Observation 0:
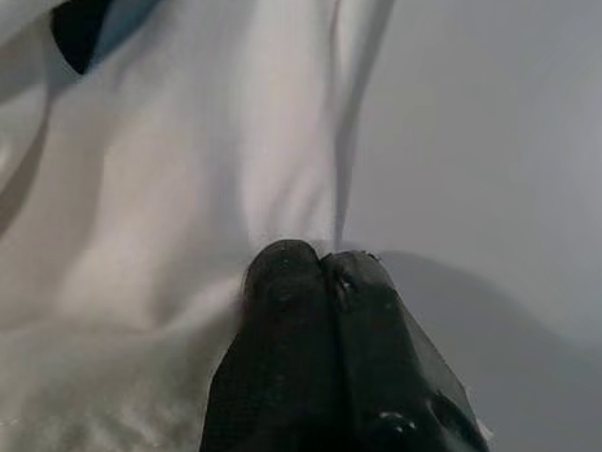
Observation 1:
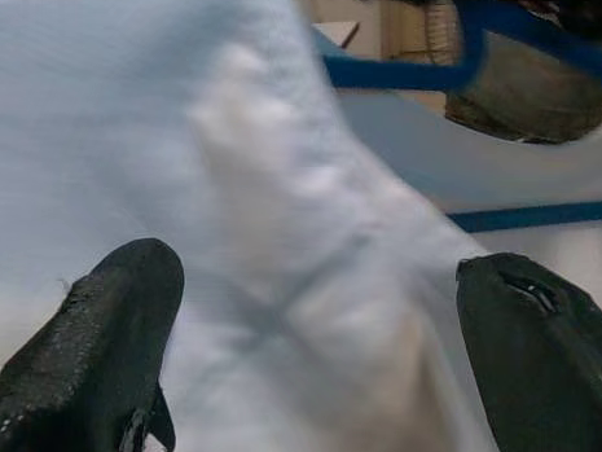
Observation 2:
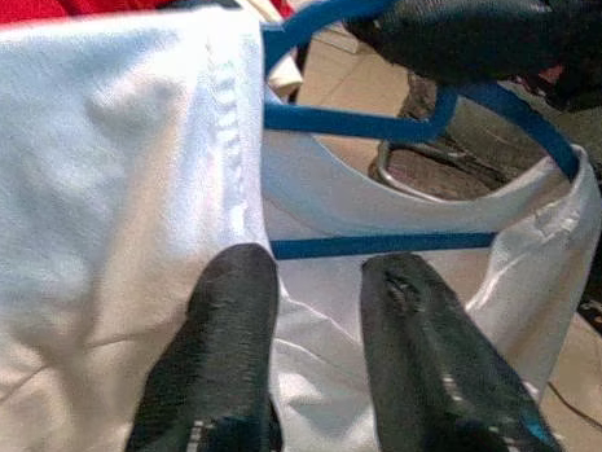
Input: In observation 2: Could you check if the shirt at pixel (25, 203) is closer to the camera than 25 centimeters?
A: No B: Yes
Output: B
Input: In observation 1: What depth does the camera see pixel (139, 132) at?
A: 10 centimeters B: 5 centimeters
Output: A
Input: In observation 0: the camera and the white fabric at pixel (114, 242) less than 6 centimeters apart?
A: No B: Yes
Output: A
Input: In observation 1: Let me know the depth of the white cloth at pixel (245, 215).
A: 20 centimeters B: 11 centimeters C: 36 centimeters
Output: B
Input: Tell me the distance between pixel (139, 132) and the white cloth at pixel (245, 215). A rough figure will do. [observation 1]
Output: 3 centimeters
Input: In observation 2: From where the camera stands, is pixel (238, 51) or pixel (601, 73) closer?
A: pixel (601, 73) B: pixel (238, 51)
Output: B
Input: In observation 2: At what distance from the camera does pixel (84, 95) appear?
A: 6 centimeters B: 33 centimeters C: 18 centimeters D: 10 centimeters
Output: D
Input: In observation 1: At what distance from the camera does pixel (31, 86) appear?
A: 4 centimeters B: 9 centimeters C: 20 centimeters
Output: B
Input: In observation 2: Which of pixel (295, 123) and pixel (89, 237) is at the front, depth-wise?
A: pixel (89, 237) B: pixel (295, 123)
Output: A
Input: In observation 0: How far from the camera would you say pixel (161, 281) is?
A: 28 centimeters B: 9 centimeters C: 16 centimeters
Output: B
